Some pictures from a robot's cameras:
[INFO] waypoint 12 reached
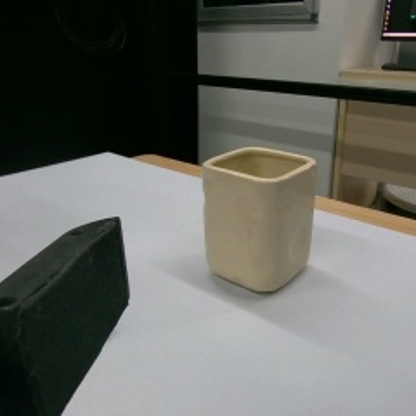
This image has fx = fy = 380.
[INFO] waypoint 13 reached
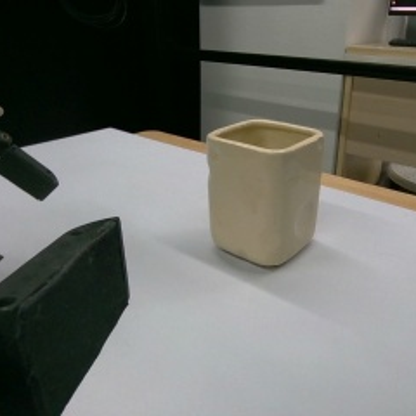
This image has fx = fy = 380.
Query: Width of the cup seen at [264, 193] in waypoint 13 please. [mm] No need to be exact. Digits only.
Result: 95
